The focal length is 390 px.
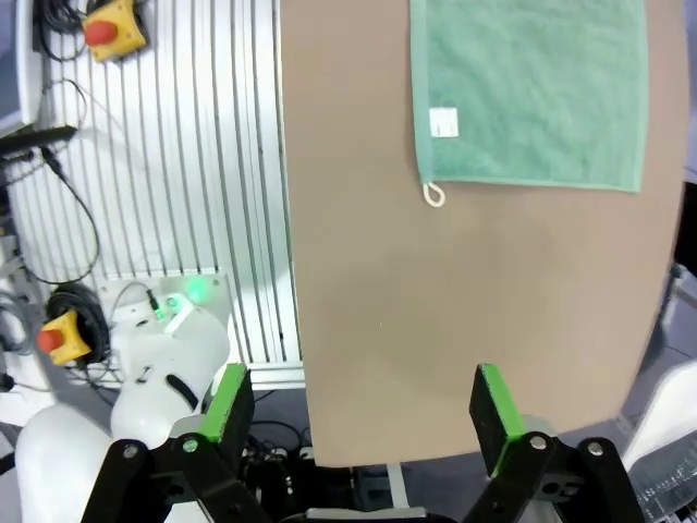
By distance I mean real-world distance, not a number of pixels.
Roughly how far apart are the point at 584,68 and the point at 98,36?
0.618 m

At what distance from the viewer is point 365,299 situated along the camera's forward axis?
484 mm

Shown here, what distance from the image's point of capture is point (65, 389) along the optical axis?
64.2cm

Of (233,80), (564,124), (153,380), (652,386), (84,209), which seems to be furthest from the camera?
(652,386)

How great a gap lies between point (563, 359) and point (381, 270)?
0.338m

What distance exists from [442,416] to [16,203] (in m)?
0.825

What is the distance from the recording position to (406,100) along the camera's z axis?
1.311 feet

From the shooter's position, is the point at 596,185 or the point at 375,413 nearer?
the point at 596,185

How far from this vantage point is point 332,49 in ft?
1.224

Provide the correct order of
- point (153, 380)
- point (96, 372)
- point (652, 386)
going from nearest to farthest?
point (153, 380) → point (96, 372) → point (652, 386)

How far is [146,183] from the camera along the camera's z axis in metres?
0.545

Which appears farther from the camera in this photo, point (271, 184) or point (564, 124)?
point (271, 184)

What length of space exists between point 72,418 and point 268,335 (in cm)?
38.0

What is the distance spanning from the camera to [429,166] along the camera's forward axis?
1.396 feet

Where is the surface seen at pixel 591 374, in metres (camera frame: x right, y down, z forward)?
(0.414, 0.178, 0.571)

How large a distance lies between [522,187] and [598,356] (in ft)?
1.107

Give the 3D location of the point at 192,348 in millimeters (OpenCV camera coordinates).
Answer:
(-233, 115, 545)

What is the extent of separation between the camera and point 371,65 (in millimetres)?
383

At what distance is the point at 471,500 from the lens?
205.4 cm

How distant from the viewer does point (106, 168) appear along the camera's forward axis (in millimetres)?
530

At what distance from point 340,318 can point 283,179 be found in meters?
0.222

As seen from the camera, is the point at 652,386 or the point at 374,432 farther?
the point at 652,386

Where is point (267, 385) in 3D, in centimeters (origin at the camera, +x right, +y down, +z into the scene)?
(-15.0, 21.0, 69.2)
